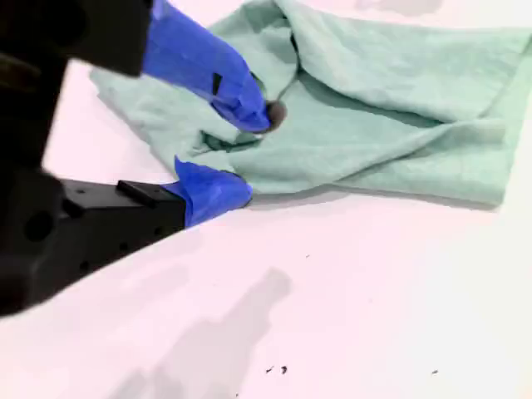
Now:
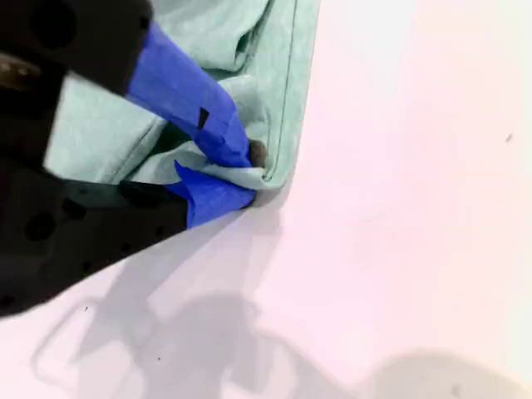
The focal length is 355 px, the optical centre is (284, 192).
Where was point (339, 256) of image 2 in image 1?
[486, 265]
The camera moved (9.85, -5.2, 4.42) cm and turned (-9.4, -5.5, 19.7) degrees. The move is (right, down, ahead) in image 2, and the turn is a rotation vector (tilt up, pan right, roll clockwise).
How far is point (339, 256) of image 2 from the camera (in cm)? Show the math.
In image 1: (486, 265)
Lens distortion: too large to triangulate
Estimated depth ≈ 12.5 cm
